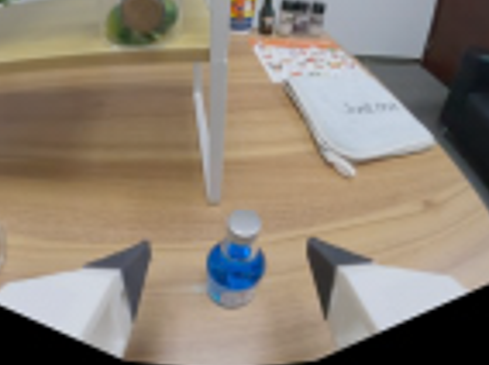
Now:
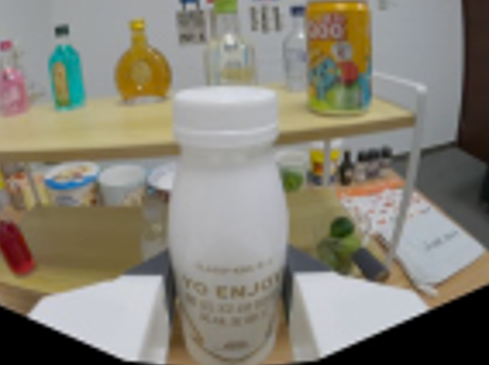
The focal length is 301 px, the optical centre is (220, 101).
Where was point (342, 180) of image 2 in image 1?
[261, 28]
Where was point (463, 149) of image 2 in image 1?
[427, 69]
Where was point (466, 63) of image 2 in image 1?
out of view
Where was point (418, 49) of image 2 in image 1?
out of view
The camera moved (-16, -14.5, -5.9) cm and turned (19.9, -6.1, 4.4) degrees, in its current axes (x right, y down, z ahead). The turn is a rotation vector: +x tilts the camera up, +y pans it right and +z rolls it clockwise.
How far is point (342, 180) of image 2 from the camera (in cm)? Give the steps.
In image 1: (261, 28)
Lens distortion: too large to triangulate
Depth ≈ 73.4 cm
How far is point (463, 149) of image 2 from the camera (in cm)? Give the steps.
In image 1: (427, 69)
Lens distortion: too large to triangulate
Depth ≈ 227.1 cm
